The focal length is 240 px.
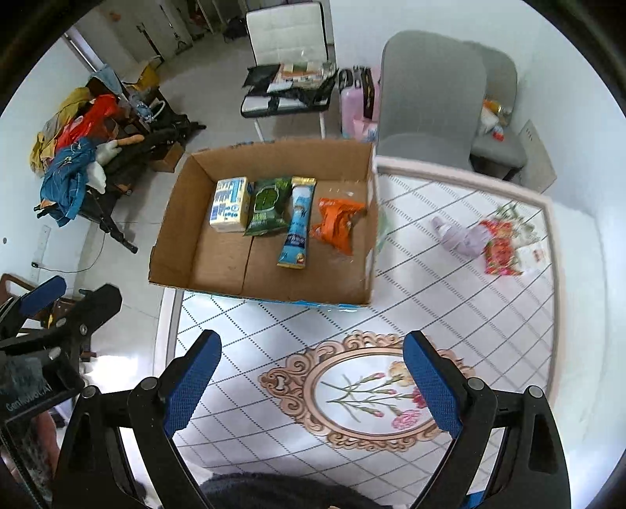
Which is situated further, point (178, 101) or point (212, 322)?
point (178, 101)

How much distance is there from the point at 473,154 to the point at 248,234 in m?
0.998

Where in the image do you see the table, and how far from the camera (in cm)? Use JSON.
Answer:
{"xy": [450, 298], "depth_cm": 36.4}

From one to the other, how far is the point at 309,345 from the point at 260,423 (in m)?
0.173

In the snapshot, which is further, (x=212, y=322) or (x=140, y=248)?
(x=140, y=248)

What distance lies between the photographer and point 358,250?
0.399 meters

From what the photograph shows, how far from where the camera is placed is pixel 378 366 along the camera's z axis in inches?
13.95

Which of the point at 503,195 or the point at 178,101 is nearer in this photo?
the point at 503,195

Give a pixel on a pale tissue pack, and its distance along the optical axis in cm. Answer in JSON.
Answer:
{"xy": [230, 206], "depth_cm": 40.1}

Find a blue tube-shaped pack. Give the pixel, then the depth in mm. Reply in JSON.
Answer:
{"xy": [298, 223], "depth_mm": 400}

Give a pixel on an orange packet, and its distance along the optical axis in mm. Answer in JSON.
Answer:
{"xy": [337, 223], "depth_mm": 369}

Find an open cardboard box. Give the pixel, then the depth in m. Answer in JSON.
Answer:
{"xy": [176, 231], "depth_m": 0.384}

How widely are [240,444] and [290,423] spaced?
0.114 meters

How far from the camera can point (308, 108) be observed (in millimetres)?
931

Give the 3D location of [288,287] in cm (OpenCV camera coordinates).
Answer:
(-3.7, 3.6, 39.8)

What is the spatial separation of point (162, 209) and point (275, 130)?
37.28 inches

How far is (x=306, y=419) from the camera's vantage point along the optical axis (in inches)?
13.62

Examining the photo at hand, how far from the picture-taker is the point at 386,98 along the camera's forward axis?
0.661m

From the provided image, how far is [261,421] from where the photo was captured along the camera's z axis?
352mm

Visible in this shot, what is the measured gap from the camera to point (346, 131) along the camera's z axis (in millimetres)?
1038

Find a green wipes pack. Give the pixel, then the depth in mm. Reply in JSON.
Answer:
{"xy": [268, 206], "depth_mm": 394}

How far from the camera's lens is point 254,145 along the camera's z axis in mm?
366

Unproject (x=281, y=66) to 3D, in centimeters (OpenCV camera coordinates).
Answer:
(-15.8, -108.2, 97.2)
